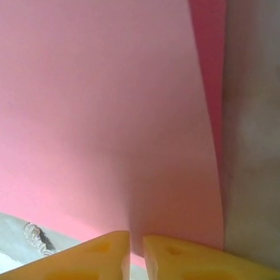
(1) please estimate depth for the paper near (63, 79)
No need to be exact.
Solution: 0.08 m
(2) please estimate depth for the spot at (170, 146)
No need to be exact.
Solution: 0.07 m
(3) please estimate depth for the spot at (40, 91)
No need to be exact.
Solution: 0.08 m
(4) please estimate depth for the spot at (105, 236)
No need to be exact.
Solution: 0.09 m
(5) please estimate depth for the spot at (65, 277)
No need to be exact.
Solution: 0.07 m
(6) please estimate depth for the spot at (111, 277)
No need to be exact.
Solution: 0.07 m
